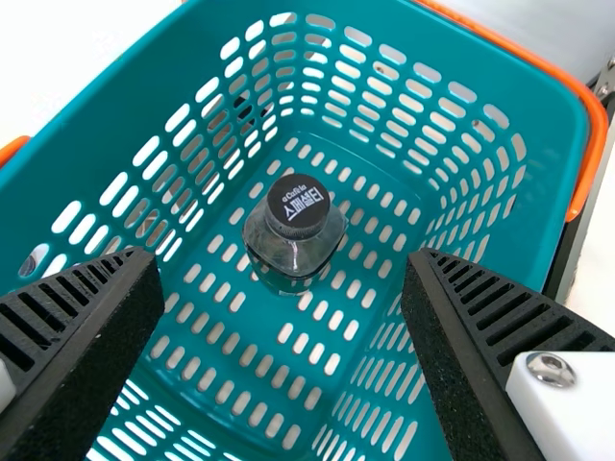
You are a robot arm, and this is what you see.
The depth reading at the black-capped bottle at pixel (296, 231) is 22.5 cm.
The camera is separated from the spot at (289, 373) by 34.8 cm.
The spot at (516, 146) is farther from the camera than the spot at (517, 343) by 21.7 cm.
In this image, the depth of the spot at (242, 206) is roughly 40.1 cm.
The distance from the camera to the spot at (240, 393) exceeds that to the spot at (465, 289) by 24.3 cm.
